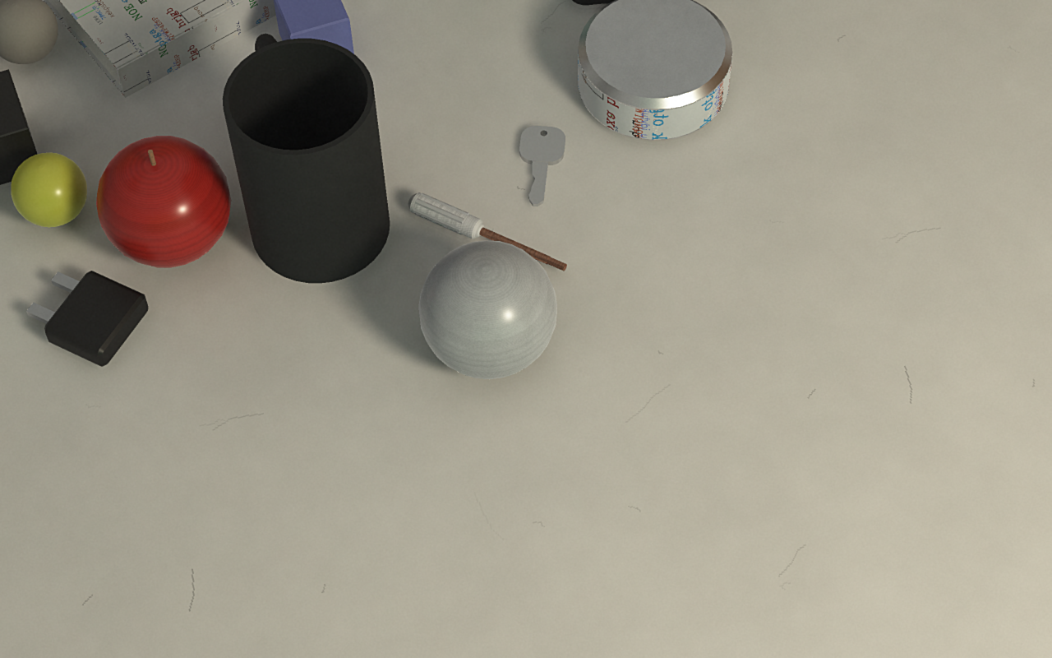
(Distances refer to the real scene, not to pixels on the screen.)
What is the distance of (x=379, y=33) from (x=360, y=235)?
0.17 meters

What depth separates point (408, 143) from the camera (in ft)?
3.66

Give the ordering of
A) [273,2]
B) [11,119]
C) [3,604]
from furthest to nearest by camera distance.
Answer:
1. [273,2]
2. [11,119]
3. [3,604]

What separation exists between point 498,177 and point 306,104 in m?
0.12

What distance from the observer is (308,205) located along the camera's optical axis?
100.7 centimetres

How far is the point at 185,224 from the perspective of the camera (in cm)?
102.8

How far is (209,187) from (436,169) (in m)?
0.14

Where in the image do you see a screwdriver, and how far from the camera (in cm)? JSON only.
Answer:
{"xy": [467, 224], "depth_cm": 106.9}

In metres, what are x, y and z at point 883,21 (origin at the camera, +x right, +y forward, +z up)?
(0.206, 1.159, 0.177)

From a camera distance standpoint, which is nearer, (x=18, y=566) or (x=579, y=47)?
(x=18, y=566)

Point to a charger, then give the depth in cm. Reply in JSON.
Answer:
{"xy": [92, 316], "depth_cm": 103.6}

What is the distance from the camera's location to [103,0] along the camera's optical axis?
3.753 ft

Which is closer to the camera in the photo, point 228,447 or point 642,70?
point 228,447

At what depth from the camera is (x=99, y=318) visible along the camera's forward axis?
1035 mm

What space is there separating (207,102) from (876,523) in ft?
1.45

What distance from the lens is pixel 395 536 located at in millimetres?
980

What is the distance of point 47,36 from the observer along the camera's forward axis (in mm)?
1130

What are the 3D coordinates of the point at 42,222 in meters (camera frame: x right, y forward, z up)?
(-0.257, 1.067, 0.056)

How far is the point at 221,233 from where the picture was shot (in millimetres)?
1054
